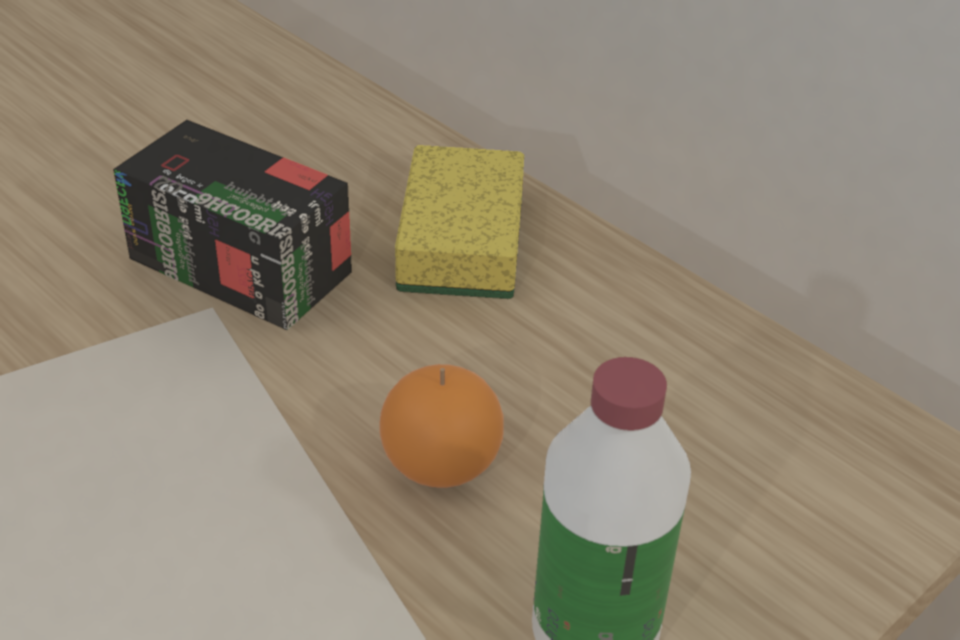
**Question:** What is the distance between the camera and the bottle located at column 611, row 512? (Unit: inches)
**Answer:** 21.5

**Question:** Find the depth of the sponge located at column 460, row 222. (Unit: inches)
**Answer:** 32.5

**Question:** I'd like to know which is nearer the camera: pixel column 755, row 0 or pixel column 606, row 209.
**Answer:** pixel column 755, row 0

